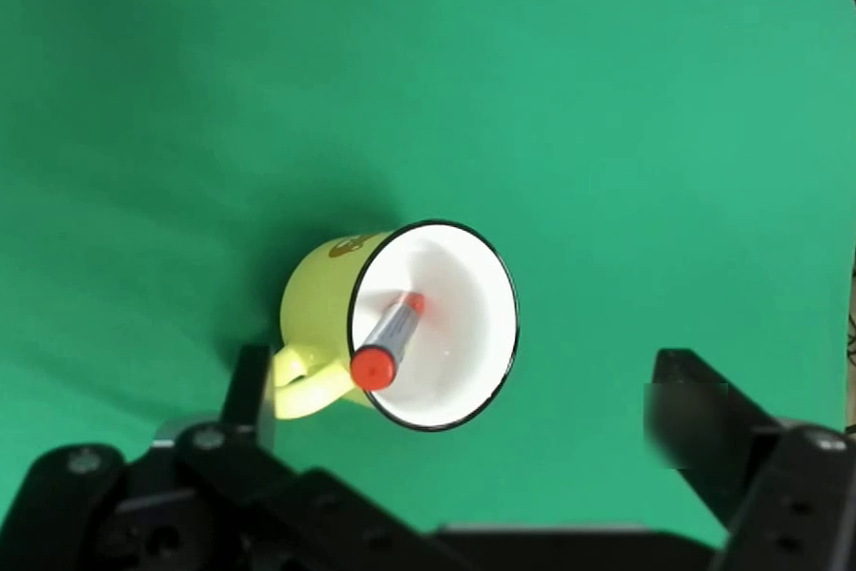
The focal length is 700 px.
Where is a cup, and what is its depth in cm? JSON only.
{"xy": [431, 260], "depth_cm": 35.5}
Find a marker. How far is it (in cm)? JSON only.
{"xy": [376, 360], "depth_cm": 27.1}
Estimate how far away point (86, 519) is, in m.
0.09
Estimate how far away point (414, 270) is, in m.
0.37
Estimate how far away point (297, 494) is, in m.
0.09
